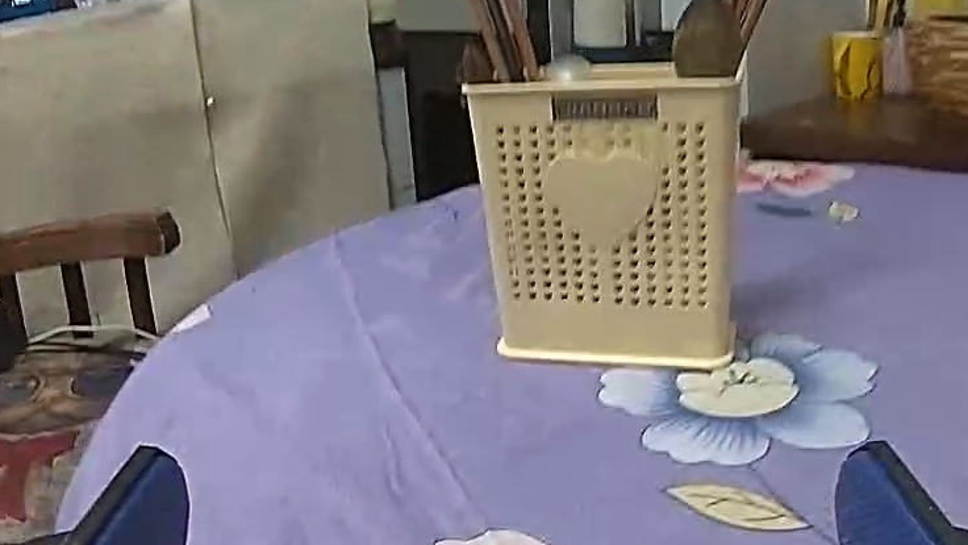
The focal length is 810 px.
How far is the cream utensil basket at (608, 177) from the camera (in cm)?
42.8
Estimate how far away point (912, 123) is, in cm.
101.5
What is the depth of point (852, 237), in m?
0.594
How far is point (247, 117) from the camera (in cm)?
119.2
